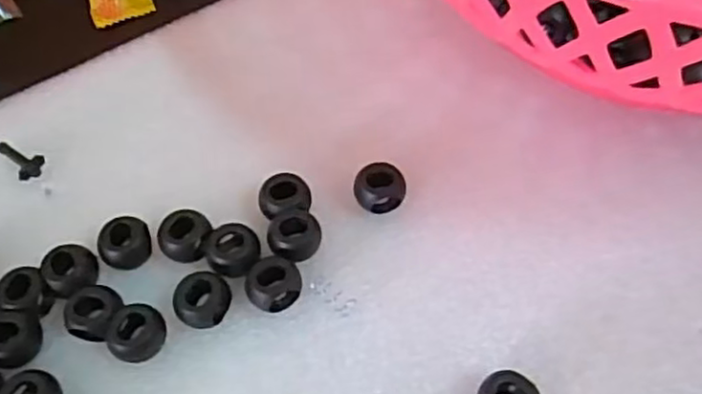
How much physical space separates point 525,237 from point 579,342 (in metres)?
0.040

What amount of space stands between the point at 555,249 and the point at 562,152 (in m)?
0.040

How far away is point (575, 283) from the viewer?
0.754ft

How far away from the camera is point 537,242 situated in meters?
0.238

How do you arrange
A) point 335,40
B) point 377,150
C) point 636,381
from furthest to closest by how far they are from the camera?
1. point 335,40
2. point 377,150
3. point 636,381

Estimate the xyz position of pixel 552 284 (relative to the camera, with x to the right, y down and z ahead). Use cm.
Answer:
(6.6, 2.9, 23.0)

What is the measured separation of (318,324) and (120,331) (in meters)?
0.061

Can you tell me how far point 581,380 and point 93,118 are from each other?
7.85 inches

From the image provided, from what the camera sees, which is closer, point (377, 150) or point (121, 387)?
point (121, 387)

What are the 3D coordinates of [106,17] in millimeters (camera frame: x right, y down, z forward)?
(-109, -80, 313)

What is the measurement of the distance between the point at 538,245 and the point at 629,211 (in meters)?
0.035

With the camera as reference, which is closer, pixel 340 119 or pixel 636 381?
pixel 636 381

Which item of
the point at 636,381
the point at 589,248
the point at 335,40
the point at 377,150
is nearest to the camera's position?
the point at 636,381

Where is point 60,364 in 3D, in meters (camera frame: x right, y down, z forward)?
(-0.092, 0.053, 0.221)

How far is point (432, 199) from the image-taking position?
24.8 cm

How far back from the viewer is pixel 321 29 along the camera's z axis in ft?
0.963

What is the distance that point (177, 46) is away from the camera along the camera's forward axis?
29.3 cm

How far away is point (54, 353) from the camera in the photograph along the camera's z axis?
223 millimetres

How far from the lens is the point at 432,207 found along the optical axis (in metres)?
0.247

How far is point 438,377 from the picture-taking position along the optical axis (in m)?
0.214

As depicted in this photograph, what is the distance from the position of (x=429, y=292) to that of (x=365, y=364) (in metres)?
0.032

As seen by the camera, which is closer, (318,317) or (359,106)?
(318,317)

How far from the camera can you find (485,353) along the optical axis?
8.56 inches
